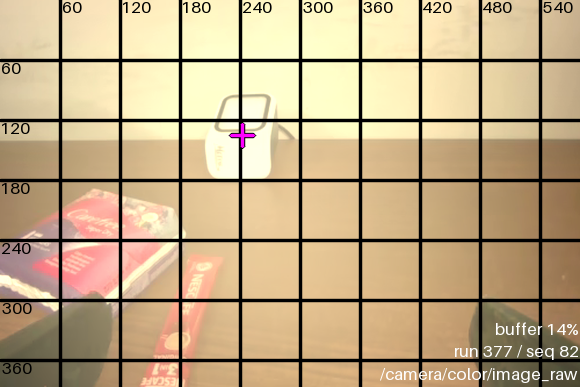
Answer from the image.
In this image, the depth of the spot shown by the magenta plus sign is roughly 50.6 cm.
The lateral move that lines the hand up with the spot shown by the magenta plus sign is 6.6 cm to the left.
